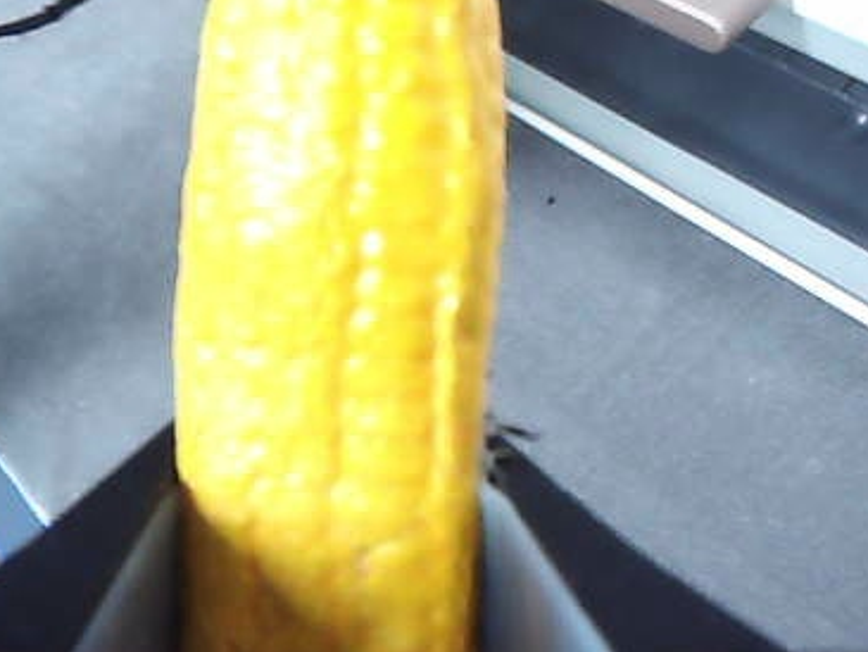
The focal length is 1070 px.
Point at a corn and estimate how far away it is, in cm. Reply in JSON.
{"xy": [341, 320], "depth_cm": 10.0}
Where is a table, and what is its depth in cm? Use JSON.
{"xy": [669, 436], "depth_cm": 41.5}
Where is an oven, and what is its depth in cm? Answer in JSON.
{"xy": [835, 129], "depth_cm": 32.3}
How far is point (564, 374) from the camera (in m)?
0.439
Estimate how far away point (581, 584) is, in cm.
9.1
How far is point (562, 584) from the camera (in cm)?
9.1
